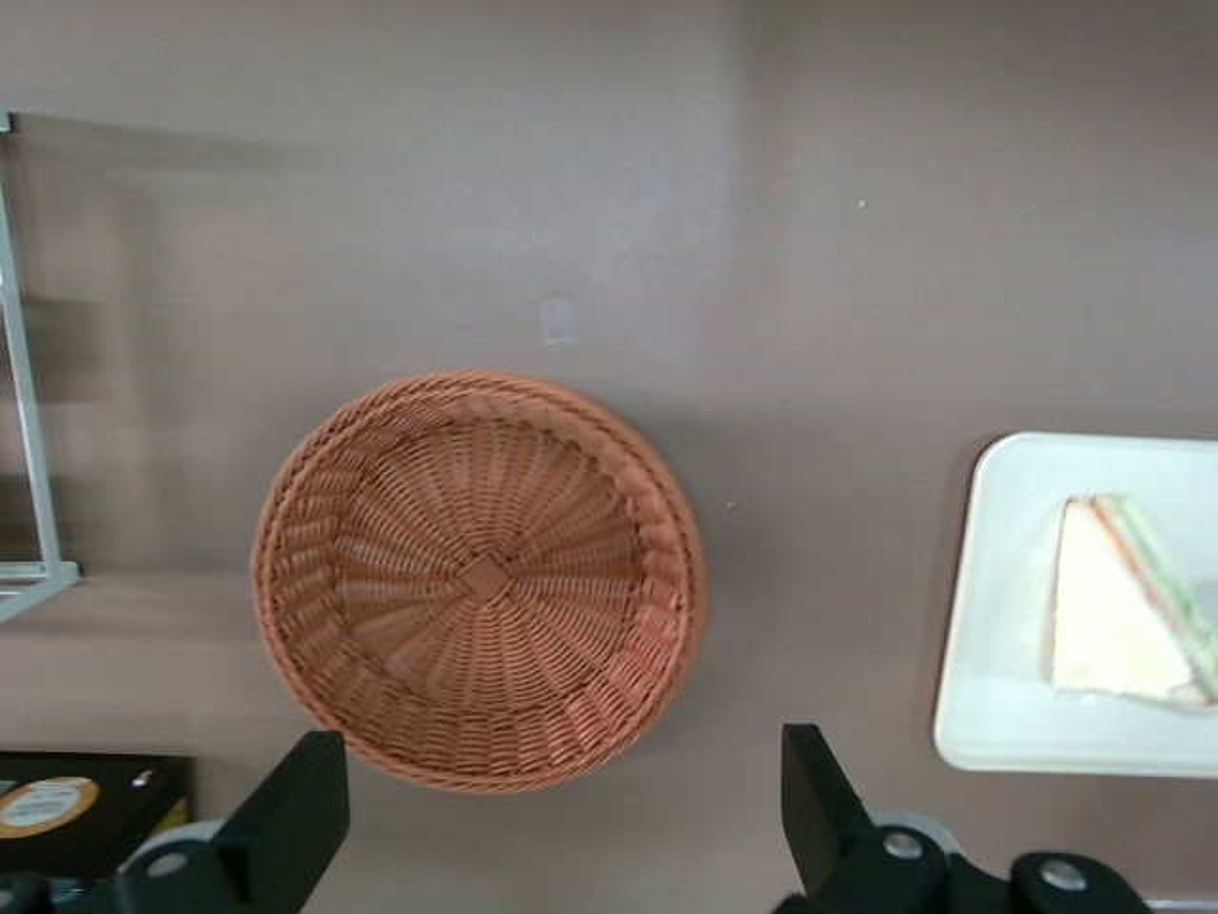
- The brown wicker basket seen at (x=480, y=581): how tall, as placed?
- 5.9 centimetres
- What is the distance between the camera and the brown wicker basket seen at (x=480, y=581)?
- 52.0 centimetres
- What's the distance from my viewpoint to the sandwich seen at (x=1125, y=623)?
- 49.6 centimetres
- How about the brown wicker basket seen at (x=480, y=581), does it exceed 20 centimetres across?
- Yes
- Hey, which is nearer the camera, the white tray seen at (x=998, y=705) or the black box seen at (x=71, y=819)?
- The black box
